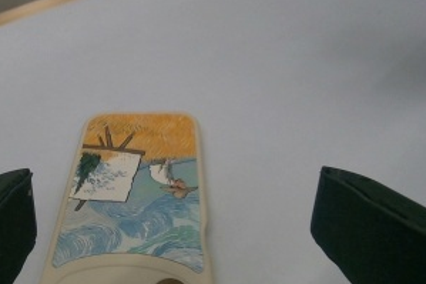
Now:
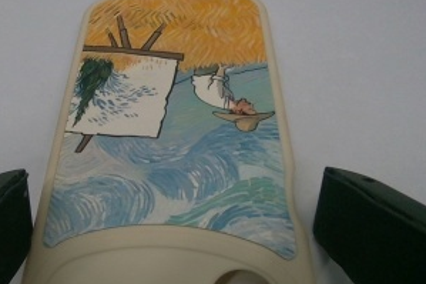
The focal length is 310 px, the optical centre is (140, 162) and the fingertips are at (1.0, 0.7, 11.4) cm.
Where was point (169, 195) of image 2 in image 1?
[131, 235]
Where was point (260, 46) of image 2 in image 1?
[192, 147]
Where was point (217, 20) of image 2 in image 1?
[167, 130]
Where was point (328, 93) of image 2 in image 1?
[237, 175]
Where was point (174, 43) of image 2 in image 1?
[140, 144]
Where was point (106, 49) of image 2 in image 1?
[96, 147]
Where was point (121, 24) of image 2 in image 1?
[107, 132]
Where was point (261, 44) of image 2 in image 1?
[193, 146]
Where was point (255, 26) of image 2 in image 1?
[190, 134]
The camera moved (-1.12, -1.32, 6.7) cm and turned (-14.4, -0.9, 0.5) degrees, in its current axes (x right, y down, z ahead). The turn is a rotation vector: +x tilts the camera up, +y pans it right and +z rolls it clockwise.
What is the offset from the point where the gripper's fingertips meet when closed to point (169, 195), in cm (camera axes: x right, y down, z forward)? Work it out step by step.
In image 1: (131, 235)
Lens distortion: small
Without the rotation = (131, 235) rotated by (14.4, 0.9, -0.5) degrees = (136, 156)
Shift in y = 156 − 195 = -39 px
Pixels from centre = 156 − 162 = -6 px
Depth = (focal length × move down − pixels from centre × move ahead) / shift = (310 × (-1.32) − (-6) × 6.7) / (-39) = (-409.2 − (-40.2)) / (-39) = -369 / (-39) = 9.5 cm
Right of the camera = (x − centre x) × depth / focal length = (169 − 140) × 9.5 / 310 = 0.9 cm
Down from the camera = (y − centre y) × depth / focal length = (195 − 162) × 9.5 / 310 = 1.0 cm
Offset = (right, down, depth) − fingertips = (0.9, 1.0, 9.5) − (1.0, 0.7, 11.4) = (-0.1, 0.3, -1.9) cm
Is that point where the fingertips would close? yes
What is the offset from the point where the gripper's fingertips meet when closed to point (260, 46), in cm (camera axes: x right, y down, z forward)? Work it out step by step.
In image 1: (192, 147)
Lens distortion: small
Without the rotation = (192, 147) rotated by (14.4, 0.9, -0.5) degrees = (199, 66)
Shift in x = 199 − 260 = -61 px
Pixels from centre = 199 − 140 = 59 px
Depth = (focal length × move right − pixels from centre × move ahead) / shift = (310 × (-1.12) − 59 × 6.7) / (-61) = (-347.2 − 395.3) / (-61) = -742.5 / (-61) = 12.2 cm
Right of the camera = (x − centre x) × depth / focal length = (260 − 140) × 12.2 / 310 = 4.7 cm
Down from the camera = (y − centre y) × depth / focal length = (46 − 162) × 12.2 / 310 = -4.6 cm
Offset = (right, down, depth) − fingertips = (4.7, -4.6, 12.2) − (1.0, 0.7, 11.4) = (3.7, -5.3, 0.8) cm
Is that point where the fingertips would close? no
